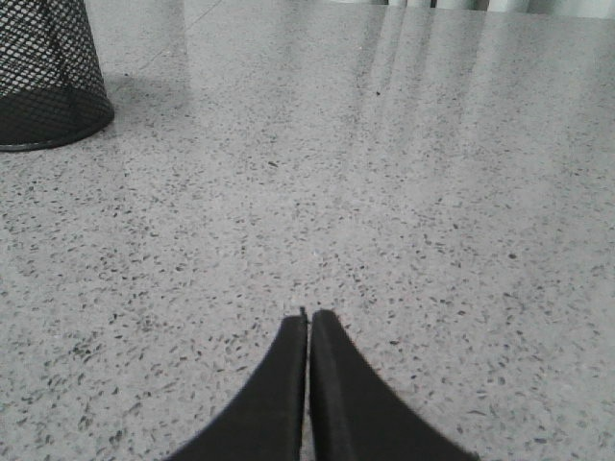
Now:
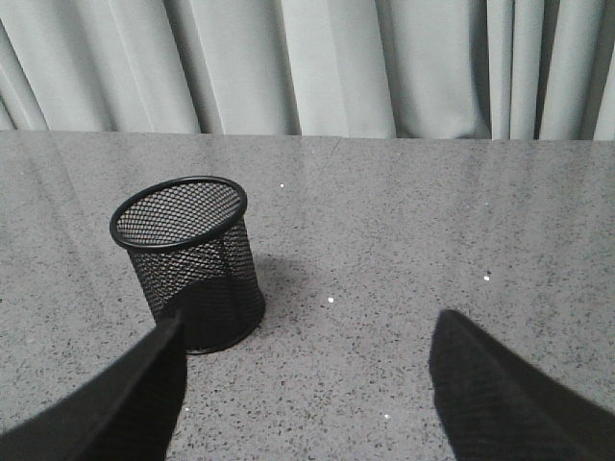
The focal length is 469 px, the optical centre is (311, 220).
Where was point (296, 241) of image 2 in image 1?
[163, 66]
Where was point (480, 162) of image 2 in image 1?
[377, 19]
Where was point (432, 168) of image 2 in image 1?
[326, 21]
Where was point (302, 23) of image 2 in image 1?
out of view
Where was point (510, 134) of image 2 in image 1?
[407, 2]
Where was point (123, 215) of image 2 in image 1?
out of view
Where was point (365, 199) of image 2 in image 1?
[250, 39]
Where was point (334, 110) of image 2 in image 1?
out of view
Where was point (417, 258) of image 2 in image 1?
[303, 83]
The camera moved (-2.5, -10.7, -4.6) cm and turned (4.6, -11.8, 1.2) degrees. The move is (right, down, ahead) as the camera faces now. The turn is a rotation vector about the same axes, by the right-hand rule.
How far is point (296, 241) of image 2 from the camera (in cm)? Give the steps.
Same point in image 1: (163, 66)
Lens distortion: small
With the camera's turn undone = (163, 66) rotated by (-4.6, 11.8, -1.2) degrees = (264, 114)
Shift in y = 114 - 241 = -127 px
Pixels from centre = 114 - 220 = -106 px
Depth = (focal length * move down - pixels from centre * move ahead) / shift = (469 * (-10.7) - (-106) * (-4.6)) / (-127) = (-5018.3 - 487.6) / (-127) = -5505.9 / (-127) = 43.4 cm
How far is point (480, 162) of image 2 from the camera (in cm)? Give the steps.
Same point in image 1: (377, 19)
Lens distortion: small
With the camera's turn undone = (377, 19) rotated by (-4.6, 11.8, -1.2) degrees = (472, 51)
Shift in y = 51 - 162 = -111 px
Pixels from centre = 51 - 220 = -169 px
Depth = (focal length * move down - pixels from centre * move ahead) / shift = (469 * (-10.7) - (-169) * (-4.6)) / (-111) = (-5018.3 - 777.4) / (-111) = -5795.7 / (-111) = 52.2 cm
